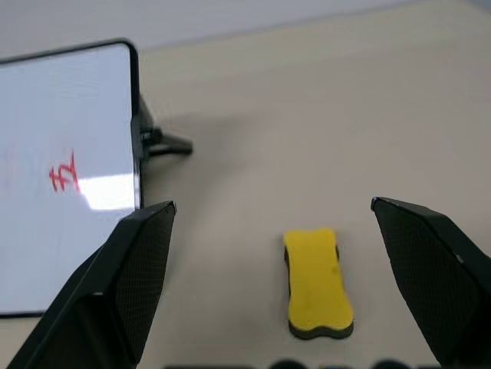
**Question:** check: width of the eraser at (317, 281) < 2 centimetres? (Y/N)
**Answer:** N

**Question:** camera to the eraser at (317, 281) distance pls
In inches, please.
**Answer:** I'd estimate 7.5 inches.

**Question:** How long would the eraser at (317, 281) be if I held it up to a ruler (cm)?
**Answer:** My estimate is 6.7 centimetres.

